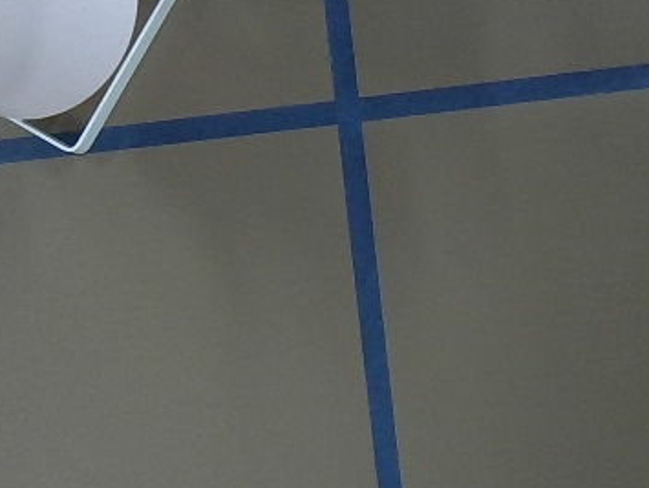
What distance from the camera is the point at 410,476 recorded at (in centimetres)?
35.4

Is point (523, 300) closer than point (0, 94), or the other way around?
point (0, 94)

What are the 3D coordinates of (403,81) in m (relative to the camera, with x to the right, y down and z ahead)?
(0.032, -0.066, 0.347)

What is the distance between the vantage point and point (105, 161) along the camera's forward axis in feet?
1.143

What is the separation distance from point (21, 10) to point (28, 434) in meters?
0.203

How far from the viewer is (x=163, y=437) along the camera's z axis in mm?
353

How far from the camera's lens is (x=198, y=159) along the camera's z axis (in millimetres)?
348

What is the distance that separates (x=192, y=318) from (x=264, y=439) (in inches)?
2.30

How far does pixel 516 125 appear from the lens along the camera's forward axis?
348mm

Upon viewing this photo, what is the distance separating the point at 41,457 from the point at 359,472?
0.133 m

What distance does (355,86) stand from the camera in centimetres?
34.7

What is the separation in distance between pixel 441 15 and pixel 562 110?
6.2cm

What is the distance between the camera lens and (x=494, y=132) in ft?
1.142

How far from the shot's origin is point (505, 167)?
349 millimetres

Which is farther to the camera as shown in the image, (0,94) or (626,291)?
(626,291)

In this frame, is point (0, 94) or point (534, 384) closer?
point (0, 94)

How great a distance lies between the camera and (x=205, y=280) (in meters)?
0.350

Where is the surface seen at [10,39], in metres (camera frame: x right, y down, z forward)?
(-0.080, -0.052, 0.215)

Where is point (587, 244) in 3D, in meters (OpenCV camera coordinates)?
(0.108, 0.000, 0.350)

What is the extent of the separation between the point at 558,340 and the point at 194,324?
150mm

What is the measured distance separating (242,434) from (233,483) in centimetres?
2.1
